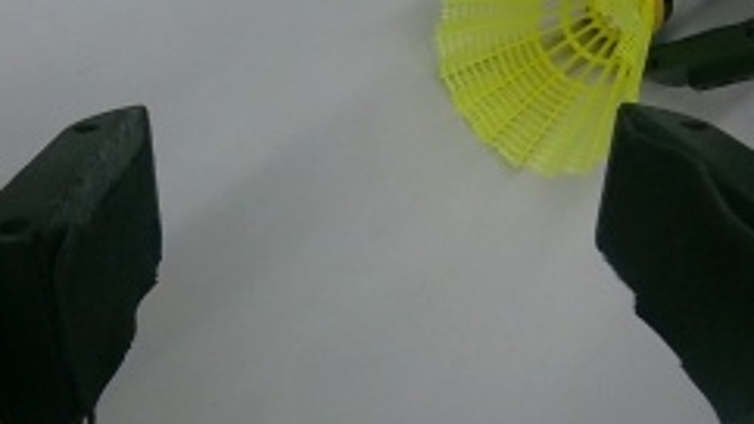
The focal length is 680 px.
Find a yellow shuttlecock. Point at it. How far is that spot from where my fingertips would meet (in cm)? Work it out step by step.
Where the fingertips would meet: at (363, 148), depth ≈ 10.8 cm
Yellow shuttlecock: at (546, 26), depth ≈ 21.9 cm
Forward = object depth - fingertip depth = 21.9 - 10.8 = 11.1 cm
Right of the fingertips ≈ 6.4 cm
Down from the fingertips ≈ -4.4 cm
Total distance = √(forward² + right² + down²) = √(11.1² + 6.4² + (-4.4)²) = 13.5 cm
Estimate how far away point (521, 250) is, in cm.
21.3
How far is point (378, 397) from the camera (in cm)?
19.7
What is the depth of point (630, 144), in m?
0.10
